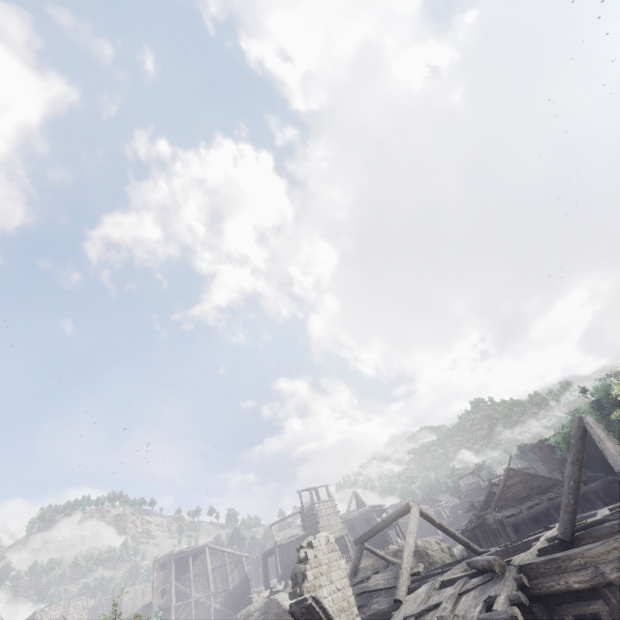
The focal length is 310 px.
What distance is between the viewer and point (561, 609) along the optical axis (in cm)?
891

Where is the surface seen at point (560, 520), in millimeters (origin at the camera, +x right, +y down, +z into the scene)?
(9082, 7641, 11242)

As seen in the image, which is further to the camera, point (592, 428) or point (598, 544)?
point (592, 428)

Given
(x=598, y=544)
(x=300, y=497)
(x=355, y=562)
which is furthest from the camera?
(x=300, y=497)

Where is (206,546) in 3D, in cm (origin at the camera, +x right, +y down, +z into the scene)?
(-1486, 3412, 4466)

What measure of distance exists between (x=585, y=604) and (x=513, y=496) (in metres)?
30.5

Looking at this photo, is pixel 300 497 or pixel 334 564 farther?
pixel 300 497

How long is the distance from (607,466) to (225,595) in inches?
2075

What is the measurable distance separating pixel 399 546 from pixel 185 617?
30.2 metres

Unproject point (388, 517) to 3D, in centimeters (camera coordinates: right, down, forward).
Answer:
(447, 1176, 1755)

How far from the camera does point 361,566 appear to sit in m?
17.6

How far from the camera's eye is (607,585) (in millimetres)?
8414

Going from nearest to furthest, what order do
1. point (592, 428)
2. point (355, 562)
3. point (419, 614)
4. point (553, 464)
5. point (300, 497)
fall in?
point (419, 614), point (592, 428), point (355, 562), point (300, 497), point (553, 464)

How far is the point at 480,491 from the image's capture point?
71.2 m

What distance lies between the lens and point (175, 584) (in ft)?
135

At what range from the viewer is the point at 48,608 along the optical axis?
40.8 meters

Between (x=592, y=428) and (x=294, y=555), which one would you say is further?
(x=294, y=555)

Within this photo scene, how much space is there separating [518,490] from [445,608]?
31637mm

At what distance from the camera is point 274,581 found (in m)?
52.4

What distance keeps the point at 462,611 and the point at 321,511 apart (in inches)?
1259

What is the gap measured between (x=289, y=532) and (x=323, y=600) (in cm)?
3965

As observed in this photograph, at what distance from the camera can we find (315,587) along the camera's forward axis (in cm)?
1105

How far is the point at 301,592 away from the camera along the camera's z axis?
10617 millimetres
